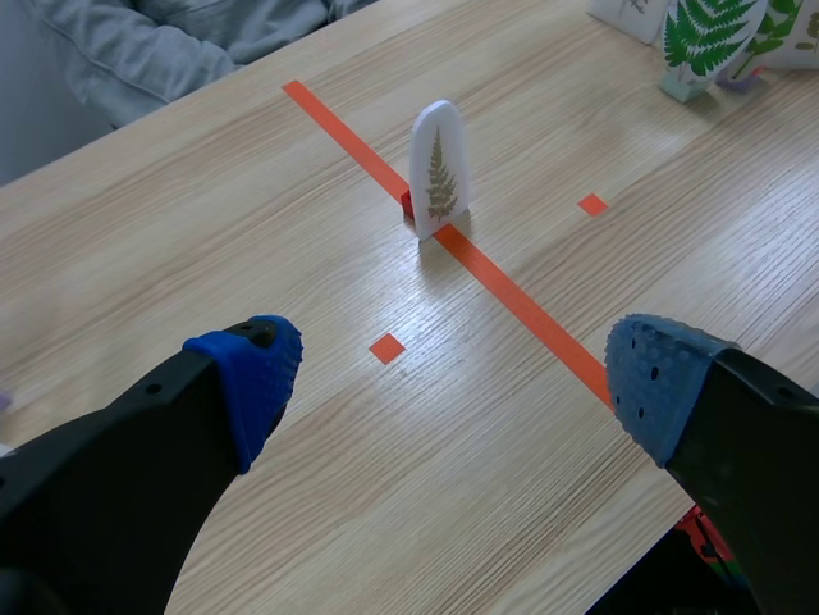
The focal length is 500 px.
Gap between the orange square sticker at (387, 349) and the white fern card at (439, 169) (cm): 8.7 centimeters
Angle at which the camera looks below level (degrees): 59 degrees
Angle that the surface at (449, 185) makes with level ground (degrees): 86 degrees
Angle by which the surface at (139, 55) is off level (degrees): 41 degrees
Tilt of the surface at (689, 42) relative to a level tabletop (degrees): 74 degrees
